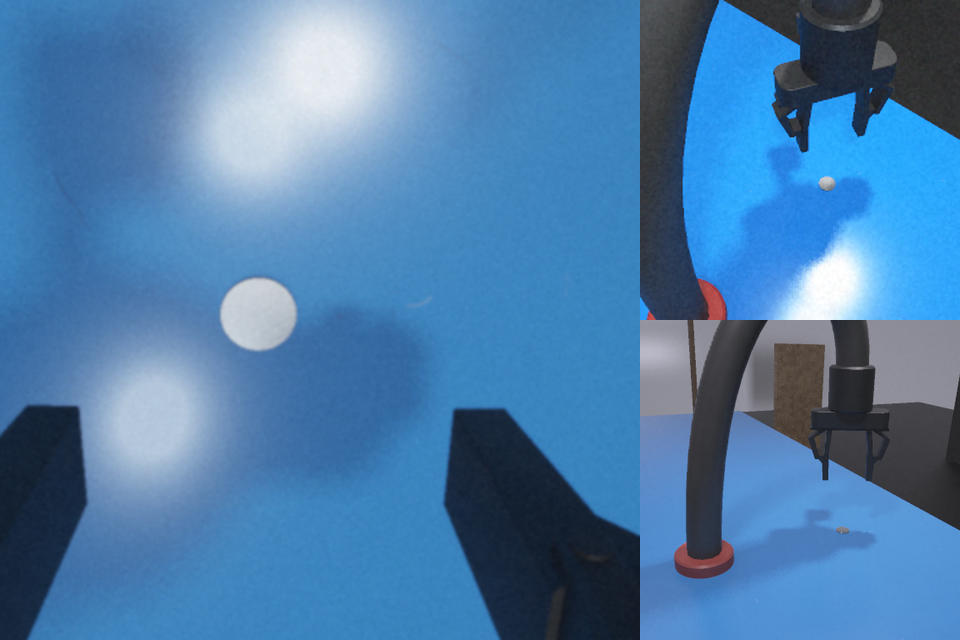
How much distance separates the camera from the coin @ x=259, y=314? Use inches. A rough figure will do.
Approximately 9 inches
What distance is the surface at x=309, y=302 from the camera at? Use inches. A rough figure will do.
Approximately 9 inches
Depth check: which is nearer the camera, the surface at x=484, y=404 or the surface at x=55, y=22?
The surface at x=55, y=22
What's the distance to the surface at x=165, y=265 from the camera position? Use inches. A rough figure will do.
Approximately 8 inches
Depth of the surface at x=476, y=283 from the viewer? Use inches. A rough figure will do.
Approximately 9 inches
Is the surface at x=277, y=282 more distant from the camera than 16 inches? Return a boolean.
False
